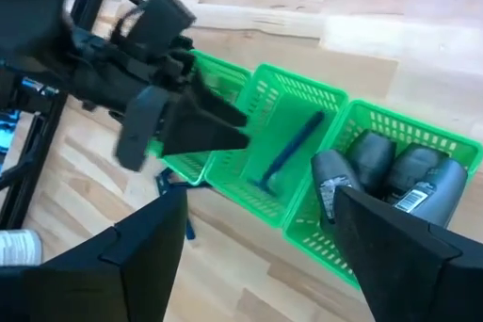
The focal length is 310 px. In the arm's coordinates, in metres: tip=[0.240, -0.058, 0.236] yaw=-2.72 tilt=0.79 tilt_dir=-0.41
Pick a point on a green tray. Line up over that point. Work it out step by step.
Green tray: pixel (225, 75)
Where the gripper would land: (386, 209)
Offset right in the image ~ -0.176 m
Offset up in the image ~ 0.173 m
Image right, in the arm's axes = (cos(yaw), sin(yaw)) = (cos(-2.72), sin(-2.72)) = (-0.912, -0.409)
Image up, in the arm's axes = (-sin(yaw), cos(yaw)) = (0.409, -0.912)
Move = offset right * image right + offset up * image up = -0.176 * (-0.912, -0.409) + 0.173 * (0.409, -0.912) = (0.231, -0.086) m
Goal = tip + move = (0.240, -0.058) + (0.231, -0.086) = (0.471, -0.144) m
Distance to move = sqrt(0.231**2 + (-0.086)**2) = 0.246 m
Lined up before the move (within 0.02 m)? 0.246 >= 0.02, so no
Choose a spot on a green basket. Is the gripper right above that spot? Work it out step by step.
Green basket: pixel (281, 97)
Where the gripper would land: (386, 209)
Offset right in the image ~ -0.110 m
Offset up in the image ~ 0.139 m
Image right, in the arm's axes = (cos(yaw), sin(yaw)) = (cos(-2.72), sin(-2.72)) = (-0.912, -0.409)
Image up, in the arm's axes = (-sin(yaw), cos(yaw)) = (0.409, -0.912)
Move = offset right * image right + offset up * image up = -0.110 * (-0.912, -0.409) + 0.139 * (0.409, -0.912) = (0.157, -0.082) m
Goal = tip + move = (0.240, -0.058) + (0.157, -0.082) = (0.397, -0.140) m
Distance to move = sqrt(0.157**2 + (-0.082)**2) = 0.177 m
Lined up (within 0.02 m)? 0.177 >= 0.02, so no
